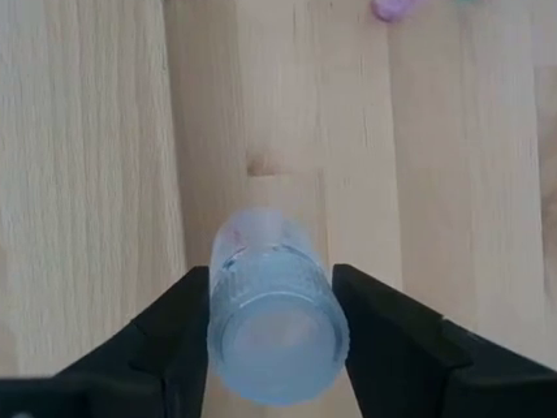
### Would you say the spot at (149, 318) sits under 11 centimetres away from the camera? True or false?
True.

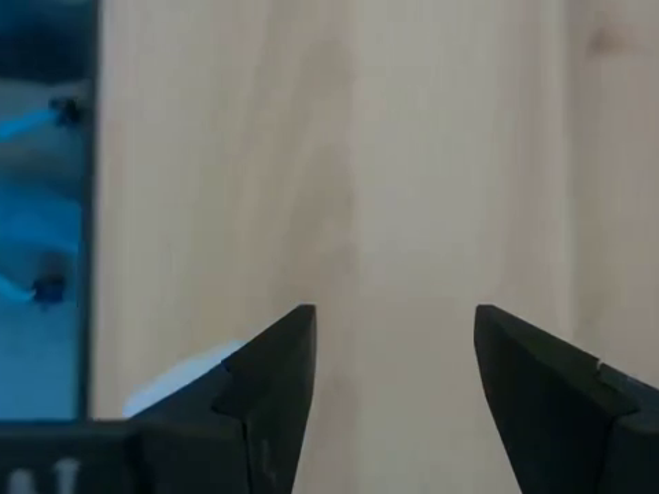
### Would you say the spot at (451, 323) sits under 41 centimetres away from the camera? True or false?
True.

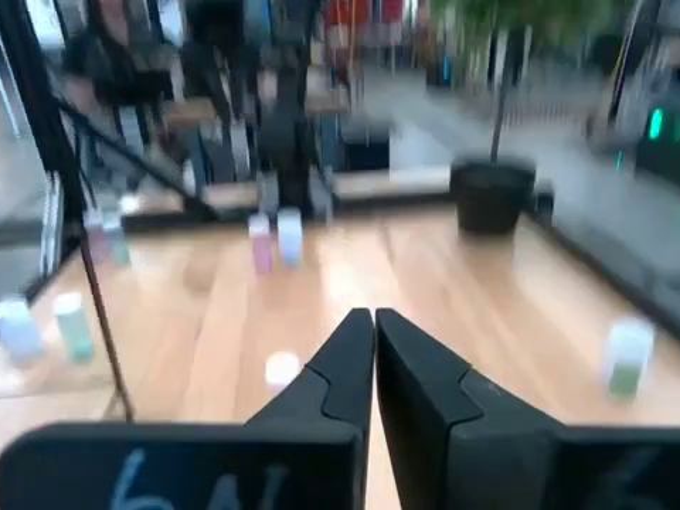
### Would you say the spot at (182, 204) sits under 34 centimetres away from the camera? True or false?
False.

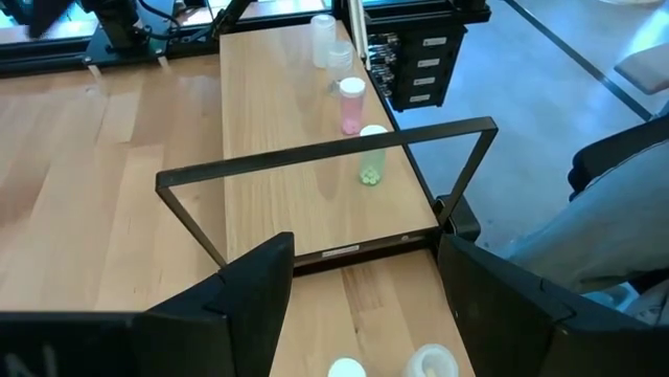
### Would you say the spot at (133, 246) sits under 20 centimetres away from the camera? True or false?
False.

